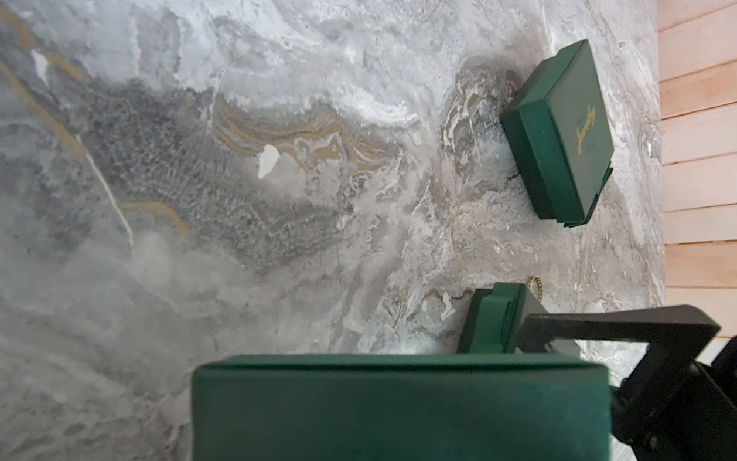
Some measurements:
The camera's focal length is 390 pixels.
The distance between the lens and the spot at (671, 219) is 57.7 centimetres.
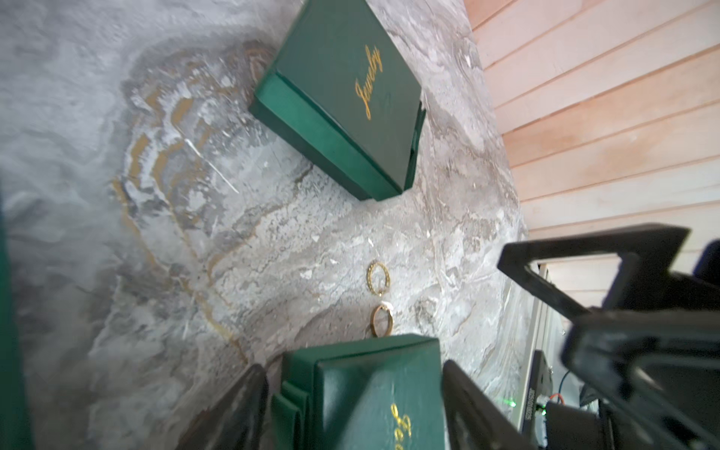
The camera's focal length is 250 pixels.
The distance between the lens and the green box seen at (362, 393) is 9.5 centimetres.
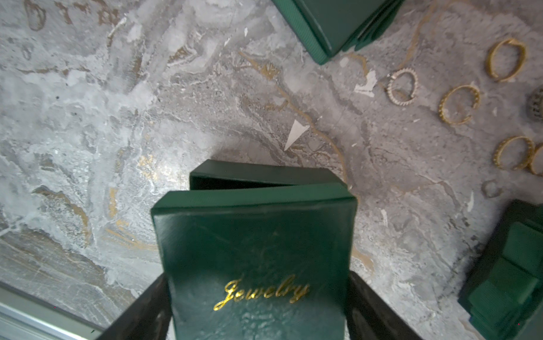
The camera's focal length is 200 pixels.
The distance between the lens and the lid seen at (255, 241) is 8.0 centimetres.
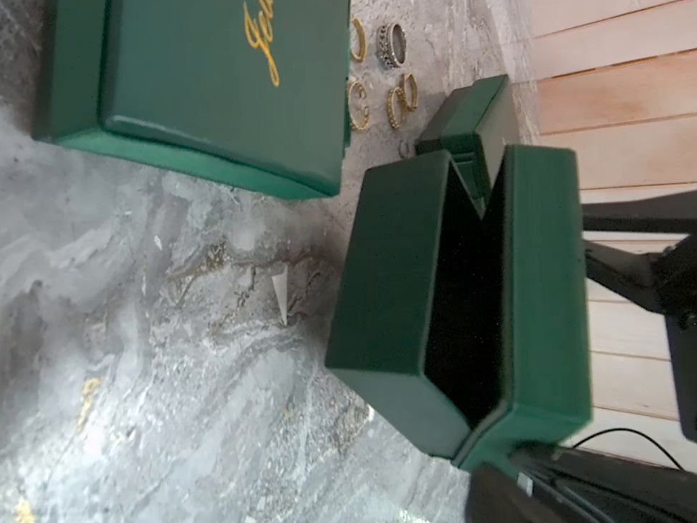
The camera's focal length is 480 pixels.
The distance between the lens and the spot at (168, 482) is 13.2 centimetres.
